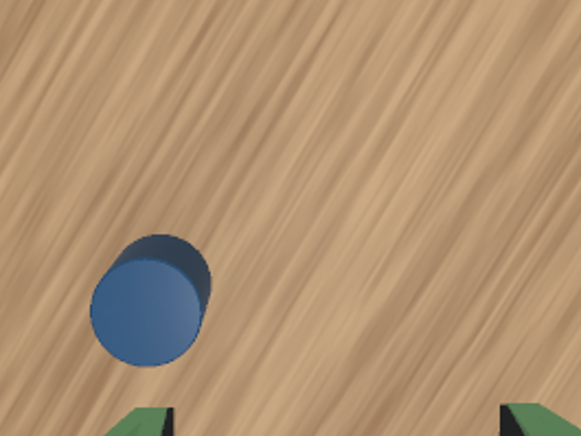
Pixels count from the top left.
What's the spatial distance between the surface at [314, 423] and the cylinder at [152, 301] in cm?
around 5.4 centimetres
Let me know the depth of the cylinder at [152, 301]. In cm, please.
around 20.8 centimetres
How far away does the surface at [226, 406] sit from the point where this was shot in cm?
around 23.7 centimetres
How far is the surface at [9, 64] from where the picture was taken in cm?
around 22.3 centimetres
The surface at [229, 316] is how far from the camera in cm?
around 23.3 centimetres
